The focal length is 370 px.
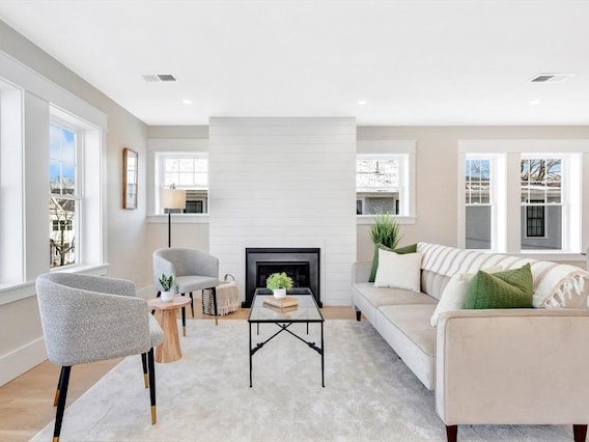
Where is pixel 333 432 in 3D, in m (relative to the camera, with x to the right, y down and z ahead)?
(0.20, 1.09, 1.92)

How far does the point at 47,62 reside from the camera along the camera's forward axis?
289cm

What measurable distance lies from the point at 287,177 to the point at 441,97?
1.98 meters

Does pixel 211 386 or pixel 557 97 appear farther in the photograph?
pixel 557 97

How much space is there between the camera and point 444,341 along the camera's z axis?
1812 mm

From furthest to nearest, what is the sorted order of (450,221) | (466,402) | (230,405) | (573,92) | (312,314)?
(450,221) → (573,92) → (312,314) → (230,405) → (466,402)

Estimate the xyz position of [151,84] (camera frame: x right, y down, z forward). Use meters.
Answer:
(-1.40, -1.34, 3.57)

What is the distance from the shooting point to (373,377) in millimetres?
2577

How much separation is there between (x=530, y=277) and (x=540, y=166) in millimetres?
4244

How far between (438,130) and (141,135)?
4129 mm

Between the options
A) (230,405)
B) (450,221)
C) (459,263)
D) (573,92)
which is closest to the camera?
(230,405)

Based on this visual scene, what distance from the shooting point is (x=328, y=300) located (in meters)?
4.78

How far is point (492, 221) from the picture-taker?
5541 mm

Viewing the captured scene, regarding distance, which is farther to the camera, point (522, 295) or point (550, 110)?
point (550, 110)

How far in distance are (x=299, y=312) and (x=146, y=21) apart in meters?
2.26

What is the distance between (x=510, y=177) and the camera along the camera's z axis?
17.5 feet

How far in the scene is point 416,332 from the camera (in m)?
2.24

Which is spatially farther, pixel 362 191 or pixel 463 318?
pixel 362 191

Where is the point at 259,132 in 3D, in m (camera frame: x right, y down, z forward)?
(-0.45, -1.14, 4.74)

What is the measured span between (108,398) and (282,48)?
8.88 ft

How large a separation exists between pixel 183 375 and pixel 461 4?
9.93 feet

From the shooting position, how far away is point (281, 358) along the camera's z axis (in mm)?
2879

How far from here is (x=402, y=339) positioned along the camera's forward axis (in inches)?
91.4
